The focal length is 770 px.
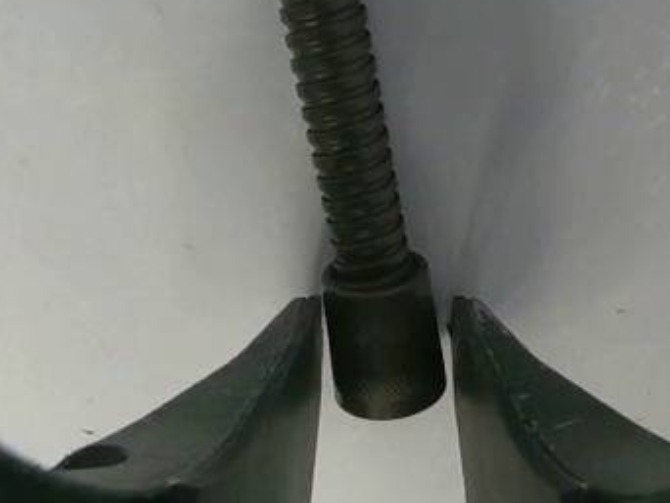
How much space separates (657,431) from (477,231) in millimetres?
58

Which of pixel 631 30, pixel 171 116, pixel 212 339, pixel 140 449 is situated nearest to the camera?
pixel 140 449

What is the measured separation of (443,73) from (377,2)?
0.053 ft

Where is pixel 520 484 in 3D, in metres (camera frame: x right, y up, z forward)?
(0.018, -0.022, 0.072)

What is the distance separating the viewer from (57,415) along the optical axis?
0.19 m

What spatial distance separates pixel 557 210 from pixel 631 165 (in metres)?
0.01

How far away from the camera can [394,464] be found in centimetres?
17.2

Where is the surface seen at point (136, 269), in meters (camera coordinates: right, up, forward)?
(-0.041, -0.004, 0.162)

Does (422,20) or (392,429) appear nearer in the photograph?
(422,20)

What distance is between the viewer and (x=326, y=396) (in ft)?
0.55

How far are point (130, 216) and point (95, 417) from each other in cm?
5.6

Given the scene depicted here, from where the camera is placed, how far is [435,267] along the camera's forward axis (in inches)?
5.80

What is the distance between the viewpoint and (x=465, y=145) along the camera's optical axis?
13.5 centimetres

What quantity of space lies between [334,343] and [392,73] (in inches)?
1.98

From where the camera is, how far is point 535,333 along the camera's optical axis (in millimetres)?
149

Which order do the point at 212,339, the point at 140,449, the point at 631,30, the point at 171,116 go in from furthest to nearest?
the point at 212,339 → the point at 171,116 → the point at 631,30 → the point at 140,449

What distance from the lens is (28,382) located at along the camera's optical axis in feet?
0.60

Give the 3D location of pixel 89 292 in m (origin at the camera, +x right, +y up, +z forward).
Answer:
(-0.052, -0.009, 0.167)

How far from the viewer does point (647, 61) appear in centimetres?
12.2

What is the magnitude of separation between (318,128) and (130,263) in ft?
0.19

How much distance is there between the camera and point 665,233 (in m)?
0.14

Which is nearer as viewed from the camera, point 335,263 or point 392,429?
point 335,263
